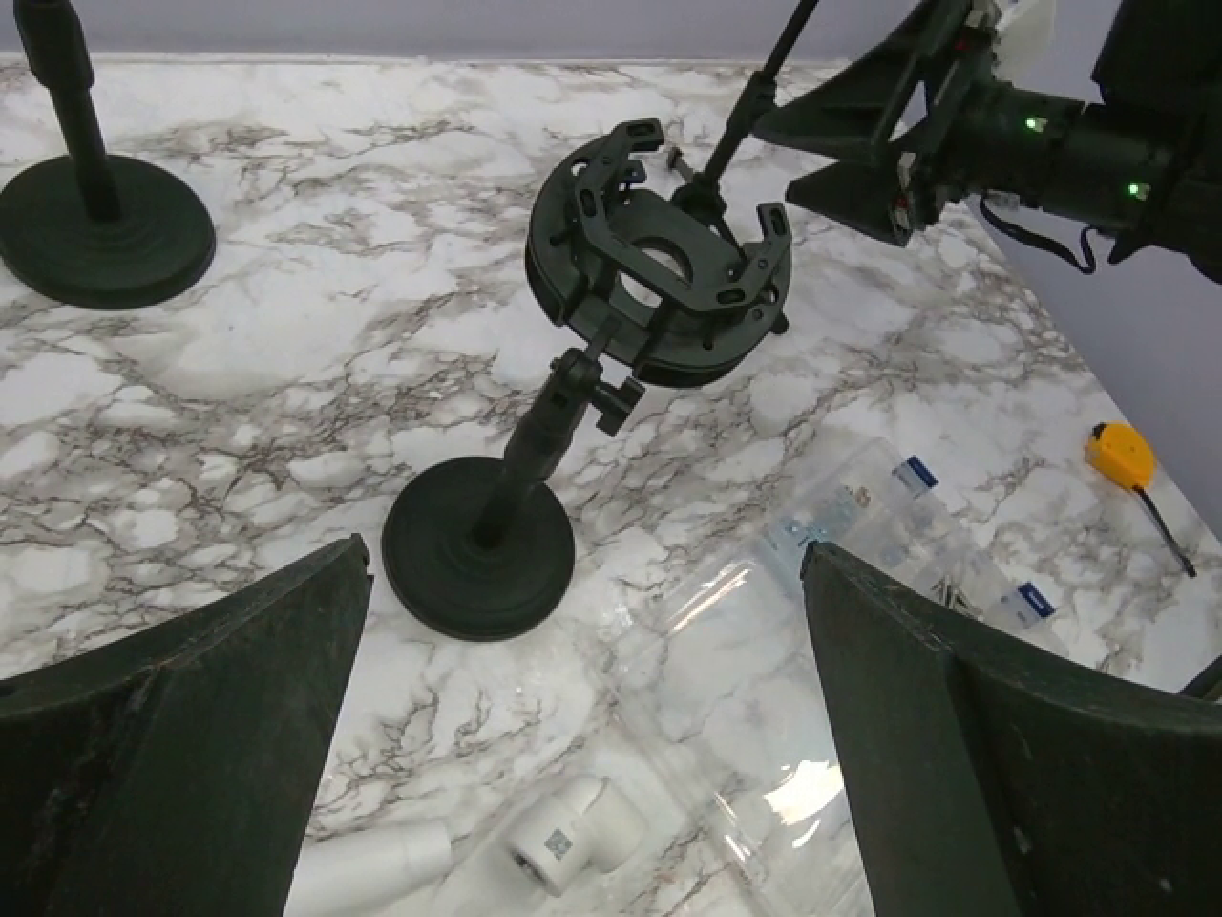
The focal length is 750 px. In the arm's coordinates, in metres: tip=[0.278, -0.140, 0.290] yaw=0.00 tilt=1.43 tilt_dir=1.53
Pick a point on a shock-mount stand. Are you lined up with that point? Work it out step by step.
Shock-mount stand: at (478, 535)
Spot straight below the gripper: (419, 778)
Error right in the picture ≈ 0.012 m
Error up in the picture ≈ 0.122 m
Picture right, in the arm's axes = (cos(yaw), sin(yaw)) = (cos(0.00), sin(0.00)) = (1.000, 0.000)
Picture up, in the arm's axes = (-sin(yaw), cos(yaw)) = (0.000, 1.000)
Move = error right · picture right + error up · picture up = 0.012 · (1.000, 0.000) + 0.122 · (0.000, 1.000) = (0.012, 0.122) m
New position = tip + move = (0.278, -0.140) + (0.012, 0.122) = (0.290, -0.018) m
Distance to move = √(0.012² + 0.122²) = 0.123 m
Lined up (within 0.02 m)? 0.123 ≥ 0.02, so no
